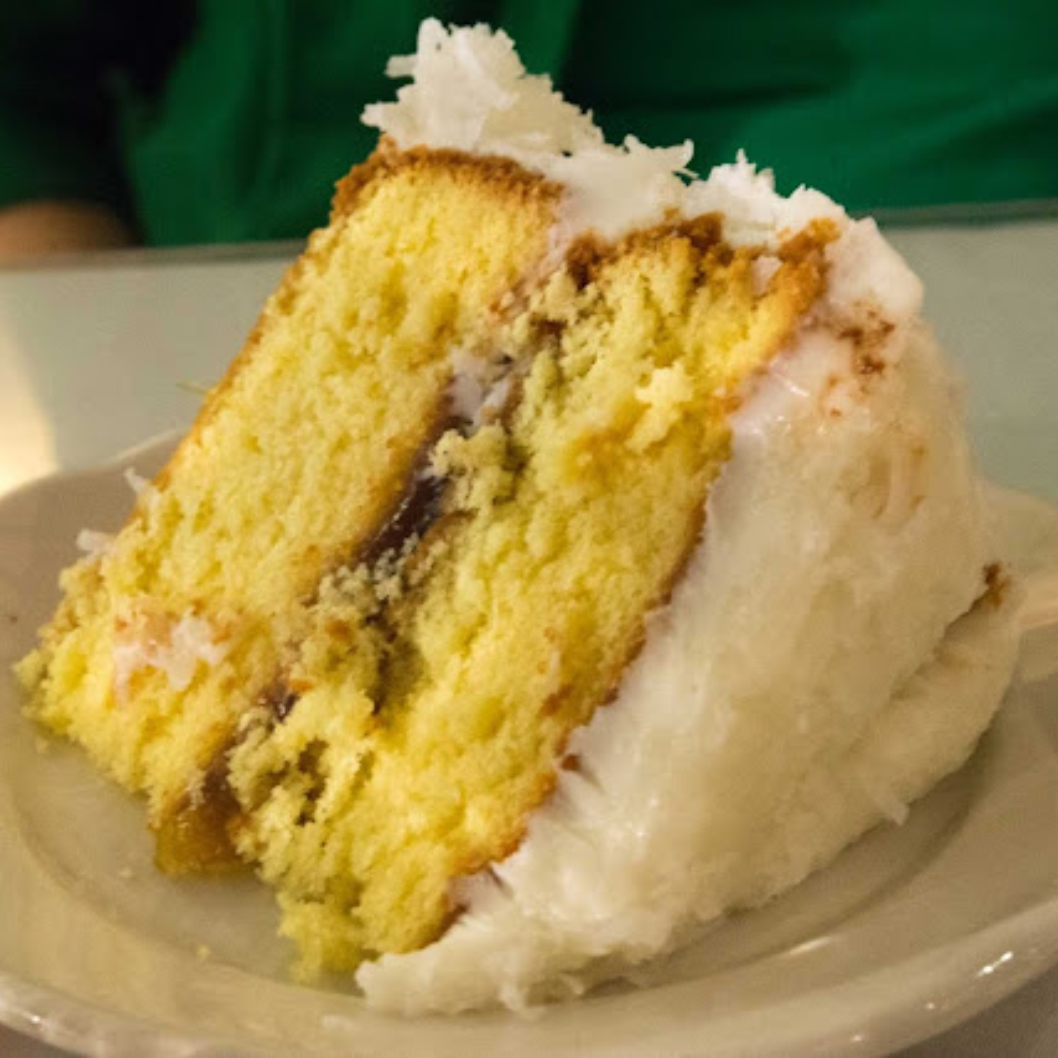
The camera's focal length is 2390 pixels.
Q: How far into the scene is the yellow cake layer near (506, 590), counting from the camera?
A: 27.1 cm
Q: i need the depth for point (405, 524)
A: 28.4 cm
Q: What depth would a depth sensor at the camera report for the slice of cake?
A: 27.0 cm
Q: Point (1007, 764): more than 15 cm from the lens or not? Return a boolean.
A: True
